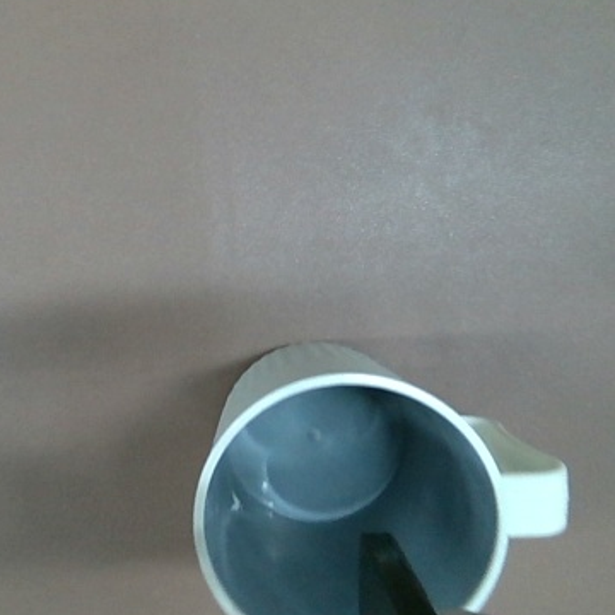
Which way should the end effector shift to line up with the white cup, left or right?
Right.
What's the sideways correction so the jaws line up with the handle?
Right: 9.7 cm.
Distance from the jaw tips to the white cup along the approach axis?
9.6 cm.
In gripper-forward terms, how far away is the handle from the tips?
1.4 cm.
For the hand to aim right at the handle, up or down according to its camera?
Up.
